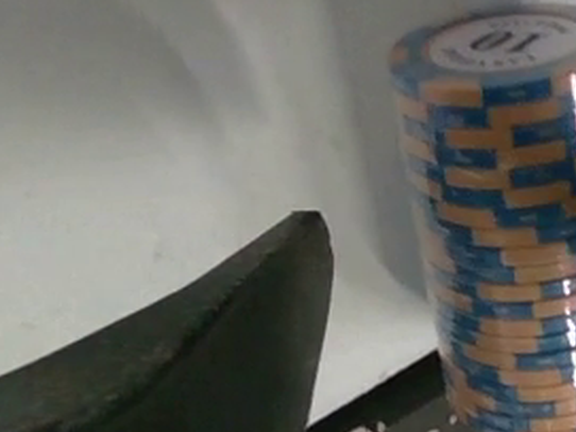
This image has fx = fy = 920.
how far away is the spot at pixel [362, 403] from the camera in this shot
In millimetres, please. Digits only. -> 198
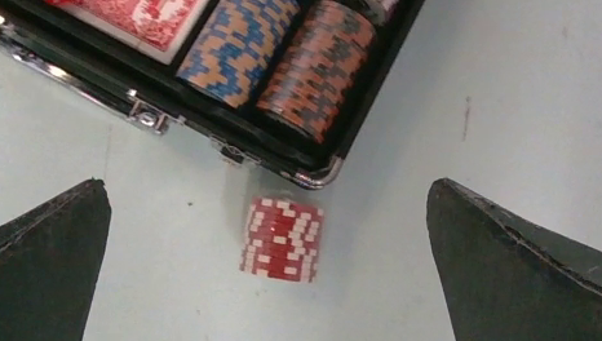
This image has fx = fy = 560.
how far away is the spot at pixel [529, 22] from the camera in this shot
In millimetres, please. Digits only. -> 339
